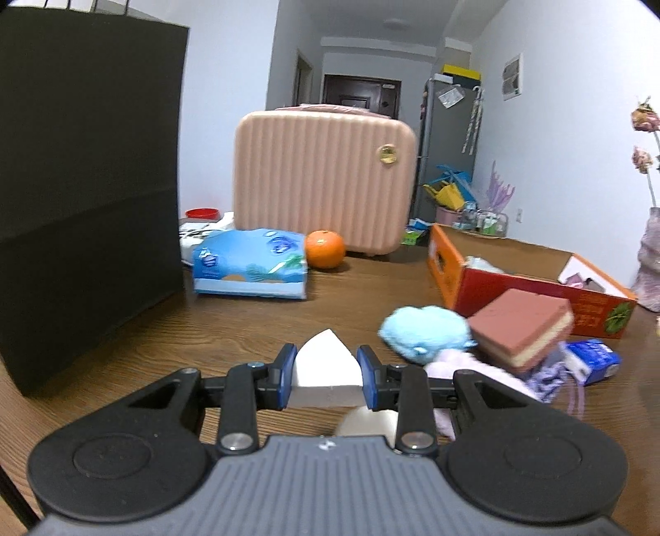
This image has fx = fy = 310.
[request] When a scanner sweeps this picture from top to bottom, does it reach the blue tissue pack @ (x=252, y=264) later than the white wedge-shaped sponge @ (x=326, y=367)?
[A] no
[B] yes
[reply] A
[request] If you rotated the image a half turn, which side of the blue plush @ (x=425, y=332) would the blue tissue pack @ (x=252, y=264) be on, right or left?
[A] right
[B] left
[reply] A
[request] If the blue tissue pack @ (x=252, y=264) were moved to the other side of the blue plush @ (x=425, y=332), which way would it travel in the picture, left or right?
[A] left
[B] right
[reply] B
[request] Drag the black box @ (x=83, y=198) horizontally toward the nearest side edge of the frame. Which of its sides is at the back, right or left?
[A] left
[B] right
[reply] B
[request] Which side edge, left or right, could the black box @ (x=83, y=198) reach with the shorter sideways trip?
[A] left
[B] right
[reply] A
[request] Dragging the pink layered sponge @ (x=520, y=326) to the left in the image: toward the centre or away from the centre?
[A] away from the centre
[B] toward the centre
[reply] B
